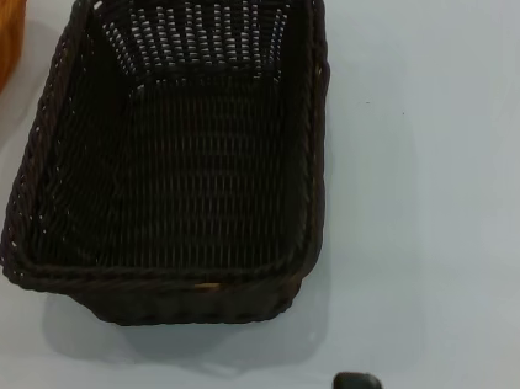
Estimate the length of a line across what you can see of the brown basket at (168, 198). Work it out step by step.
True size ≈ 19.3 cm
Opposite edges: (28, 142), (322, 153)
Size in the image = √((322 − 28)² + (153 − 142)²) = 294 px
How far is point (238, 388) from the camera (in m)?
0.50
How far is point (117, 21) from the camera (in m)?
0.60
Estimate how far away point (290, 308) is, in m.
0.53
